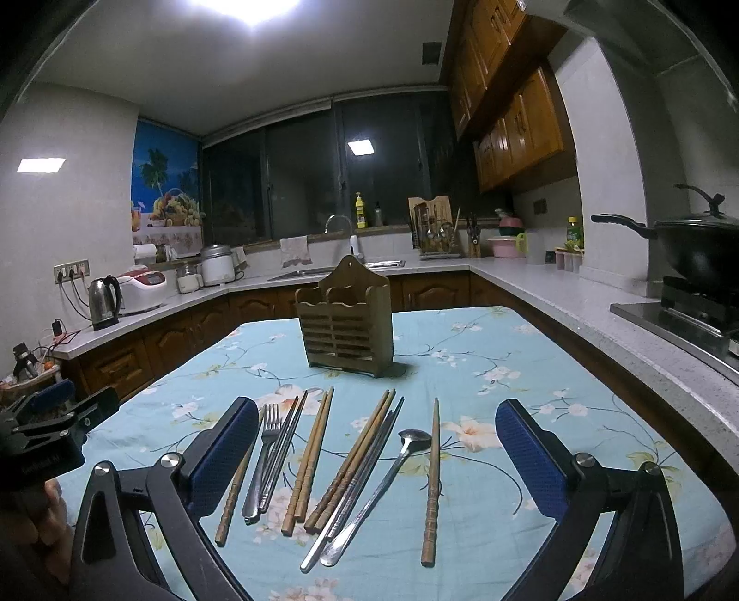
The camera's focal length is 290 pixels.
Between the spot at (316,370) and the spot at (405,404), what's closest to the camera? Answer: the spot at (405,404)
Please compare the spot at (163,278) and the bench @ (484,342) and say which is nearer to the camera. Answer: the bench @ (484,342)
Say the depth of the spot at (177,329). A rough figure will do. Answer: roughly 1164 millimeters
